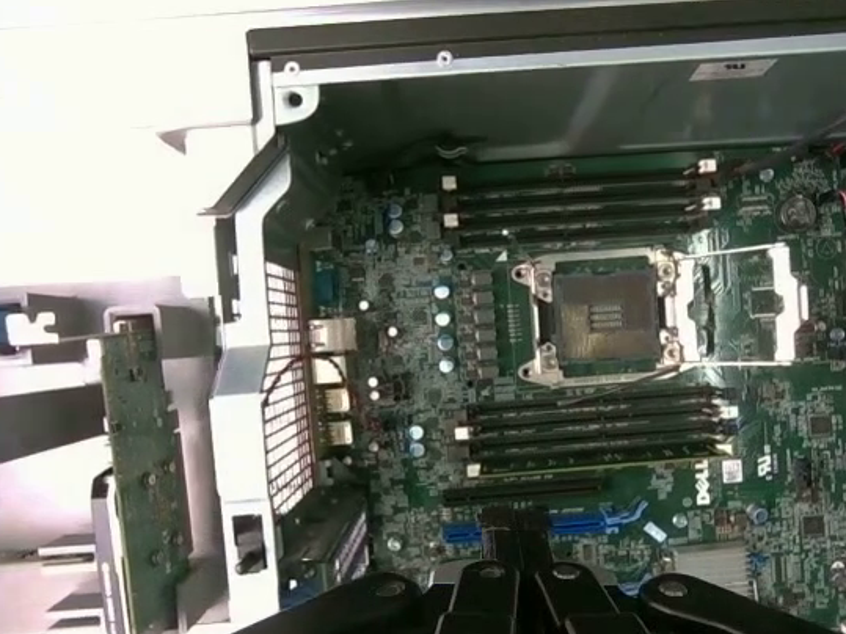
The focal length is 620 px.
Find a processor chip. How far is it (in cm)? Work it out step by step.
Pixel: (605, 313)
Opposite edges: (556, 318), (657, 313)
Apparent size = √((657 − 556)² + (318 − 313)²) = 101 px
Real size ≈ 5.7 cm
Distance = focal length × real size ÷ apparent size = 620 × 5.7 ÷ 101 = 35.0 cm
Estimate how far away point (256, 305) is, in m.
0.216
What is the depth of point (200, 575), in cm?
34.6
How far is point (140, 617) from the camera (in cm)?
29.8
